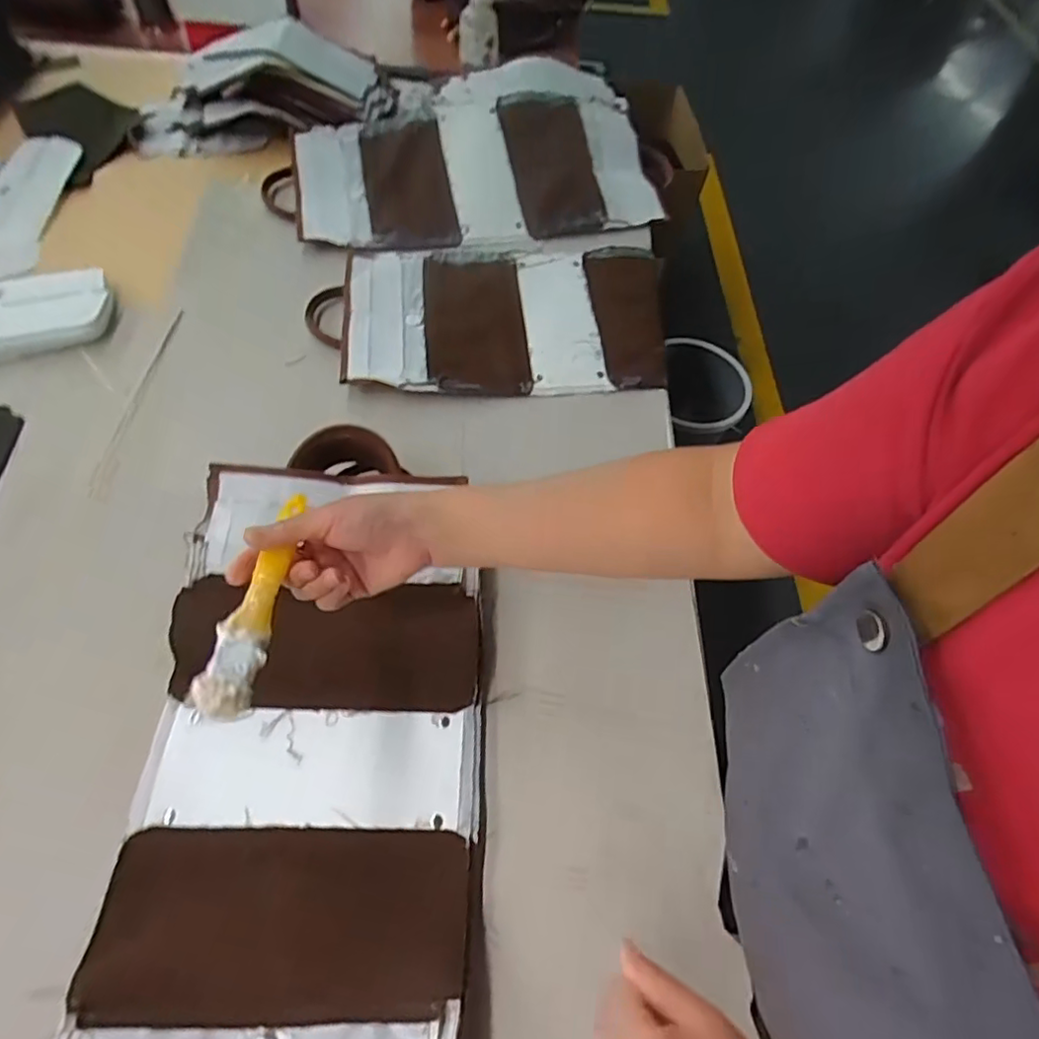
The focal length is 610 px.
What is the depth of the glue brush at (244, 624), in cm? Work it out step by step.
Opposite edges: (291, 496), (214, 718)
Physical size across the line of sight: about 14.3 cm
Apparent size = sqrt((291 - 214)^2 + (718 - 496)^2) = 235 px
Depth = focal length * physical size / apparent size = 610 * 14.3 / 235 = 37.1 cm
